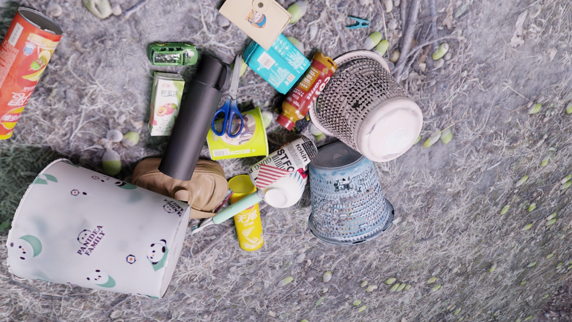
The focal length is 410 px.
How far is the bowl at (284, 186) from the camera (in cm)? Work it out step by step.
Edges: (263, 199), (307, 174)
Physical size across the view ≈ 12.4 cm
Size in pixels = √((307 - 263)² + (199 - 174)²) = 51 px
Depth = focal length · physical size / size in pixels = 410 · 12.4 / 51 = 99.7 cm
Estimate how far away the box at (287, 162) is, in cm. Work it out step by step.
Edges: (250, 178), (315, 146)
Physical size across the view ≈ 16.6 cm
Size in pixels = √((315 - 250)² + (178 - 146)²) = 72 px
Depth = focal length · physical size / size in pixels = 410 · 16.6 / 72 = 94.5 cm
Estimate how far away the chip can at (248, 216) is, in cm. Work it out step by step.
Edges: (239, 174), (252, 251)
Physical size across the view ≈ 19.7 cm
Size in pixels = √((252 - 239)² + (251 - 174)²) = 78 px
Depth = focal length · physical size / size in pixels = 410 · 19.7 / 78 = 103.6 cm
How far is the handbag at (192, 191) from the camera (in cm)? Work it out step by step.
Edges: (136, 164), (216, 212)
Physical size across the view ≈ 20.5 cm
Size in pixels = √((216 - 136)² + (212 - 164)²) = 93 px
Depth = focal length · physical size / size in pixels = 410 · 20.5 / 93 = 90.4 cm
